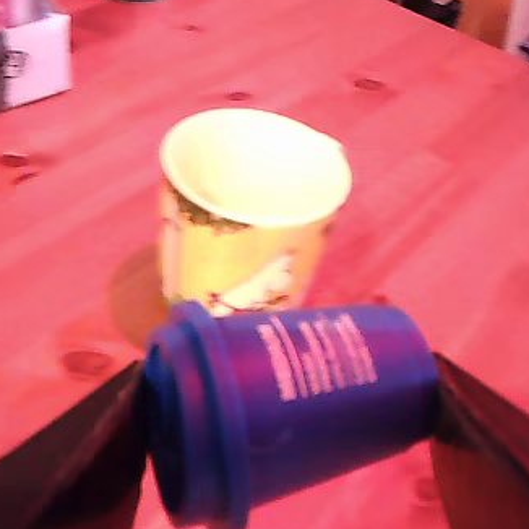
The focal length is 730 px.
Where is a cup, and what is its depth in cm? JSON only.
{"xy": [255, 182], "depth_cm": 36.1}
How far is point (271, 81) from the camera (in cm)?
53.1
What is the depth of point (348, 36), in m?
0.611
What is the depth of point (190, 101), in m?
0.493
